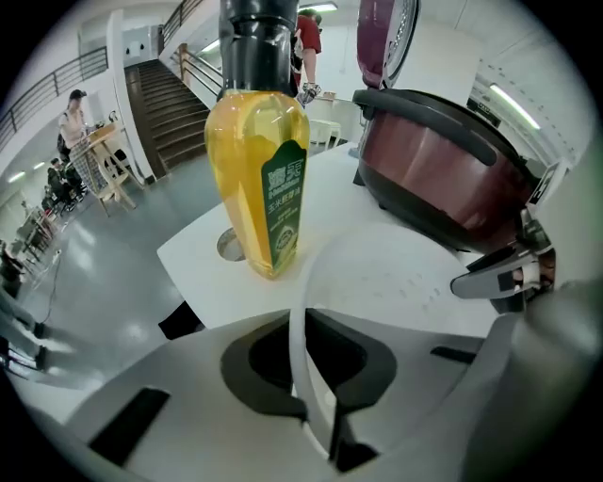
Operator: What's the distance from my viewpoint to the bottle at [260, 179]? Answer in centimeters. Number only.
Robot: 6.9
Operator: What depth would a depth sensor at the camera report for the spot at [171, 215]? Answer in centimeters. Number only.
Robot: 88.1
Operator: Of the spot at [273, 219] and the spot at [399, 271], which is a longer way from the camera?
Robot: spot at [399, 271]
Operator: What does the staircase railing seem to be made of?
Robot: Metal, partly wood
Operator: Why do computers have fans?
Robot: Fans move hot air away from the components so they don't overheat.
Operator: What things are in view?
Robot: Oil bottle, dark red cooker, white plate-like object, gripper, table, stairs, people
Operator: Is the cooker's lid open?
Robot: Yes, it's open
